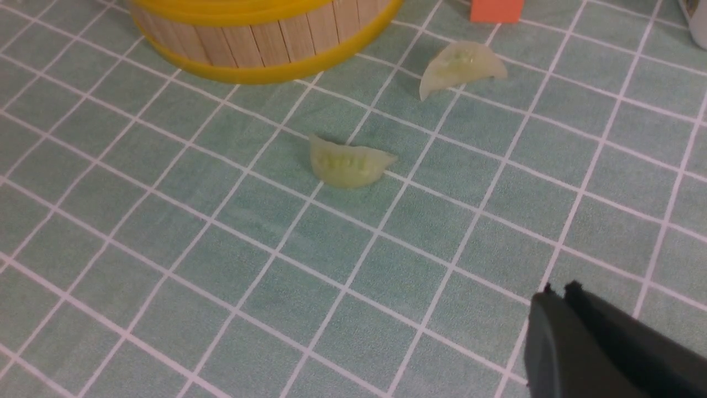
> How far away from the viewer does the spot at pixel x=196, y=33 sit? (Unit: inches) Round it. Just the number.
13
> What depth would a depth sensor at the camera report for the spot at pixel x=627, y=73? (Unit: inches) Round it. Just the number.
14
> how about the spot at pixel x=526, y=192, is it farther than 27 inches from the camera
No
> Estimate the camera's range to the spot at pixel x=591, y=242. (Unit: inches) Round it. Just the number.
11
